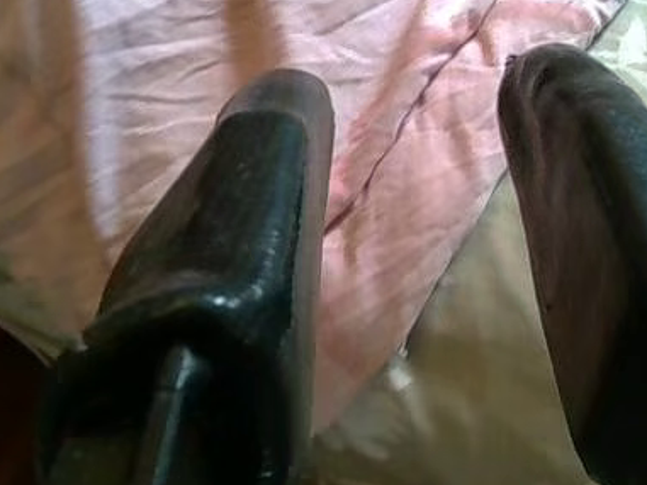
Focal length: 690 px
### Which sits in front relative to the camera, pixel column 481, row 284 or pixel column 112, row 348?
pixel column 112, row 348

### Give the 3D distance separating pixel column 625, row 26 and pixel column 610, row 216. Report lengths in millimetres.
~264 mm

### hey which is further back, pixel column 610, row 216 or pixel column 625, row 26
pixel column 625, row 26

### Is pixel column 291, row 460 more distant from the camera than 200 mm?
no

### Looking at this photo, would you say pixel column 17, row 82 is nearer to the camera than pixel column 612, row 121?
no

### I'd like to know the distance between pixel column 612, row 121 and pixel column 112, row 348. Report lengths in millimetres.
~56 mm

